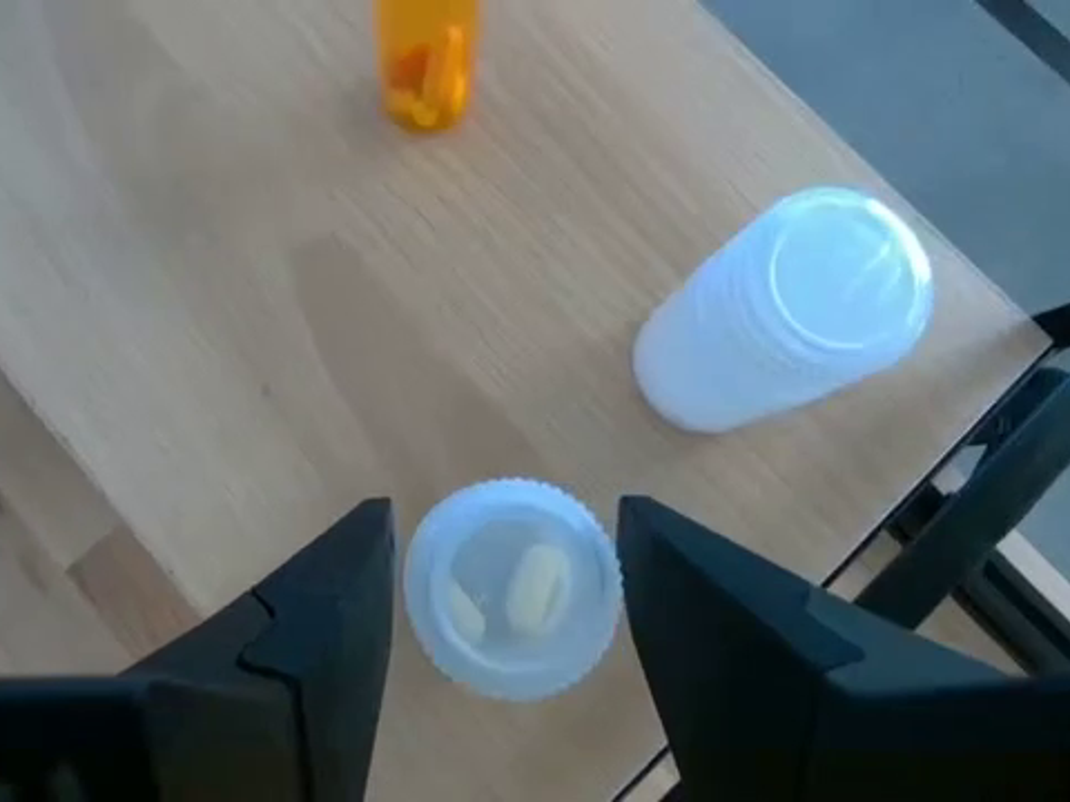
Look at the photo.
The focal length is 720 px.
> Checking: how far is the orange bottle at (442,63) from my camera right now?
16.4cm.
> Determine whether the white bottle at (799,313) is wider than 1cm. Reply YES or NO.
YES.
> Now find how far the white bottle at (799,313) is from the orange bottle at (442,63).
9.8cm.
> What's the camera's distance to the white bottle at (799,313)?
11.5cm.
